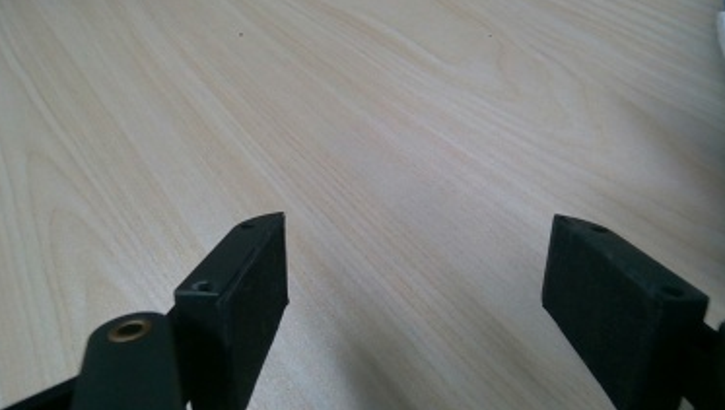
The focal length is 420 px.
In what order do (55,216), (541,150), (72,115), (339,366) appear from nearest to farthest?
(339,366) → (541,150) → (55,216) → (72,115)

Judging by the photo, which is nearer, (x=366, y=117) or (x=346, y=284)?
(x=346, y=284)

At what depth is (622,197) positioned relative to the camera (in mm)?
135

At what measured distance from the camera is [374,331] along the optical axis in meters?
0.126

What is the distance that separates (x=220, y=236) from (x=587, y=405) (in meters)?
0.125

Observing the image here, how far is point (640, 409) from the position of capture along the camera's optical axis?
0.066m

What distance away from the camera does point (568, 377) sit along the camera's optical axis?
111mm

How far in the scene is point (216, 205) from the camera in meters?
0.159

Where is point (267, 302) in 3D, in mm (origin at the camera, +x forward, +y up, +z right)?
(84, -19, -19)

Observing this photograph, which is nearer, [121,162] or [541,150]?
[541,150]

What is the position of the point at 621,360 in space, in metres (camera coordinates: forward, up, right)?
(0.069, -0.026, 0.044)

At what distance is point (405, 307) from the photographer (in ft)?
0.419

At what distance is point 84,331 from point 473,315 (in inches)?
4.95

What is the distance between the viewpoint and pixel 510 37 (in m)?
0.181

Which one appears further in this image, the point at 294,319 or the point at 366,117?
the point at 366,117

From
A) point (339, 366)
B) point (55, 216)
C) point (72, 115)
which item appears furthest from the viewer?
point (72, 115)

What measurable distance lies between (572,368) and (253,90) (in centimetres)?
16.2

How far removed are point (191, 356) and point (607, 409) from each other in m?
0.102

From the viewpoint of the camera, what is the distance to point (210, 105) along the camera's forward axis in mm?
189

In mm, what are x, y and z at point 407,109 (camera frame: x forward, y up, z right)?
(169, 38, 18)

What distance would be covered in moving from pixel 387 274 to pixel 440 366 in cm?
3.2

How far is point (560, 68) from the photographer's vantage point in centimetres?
16.7

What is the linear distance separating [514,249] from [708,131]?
0.083 meters
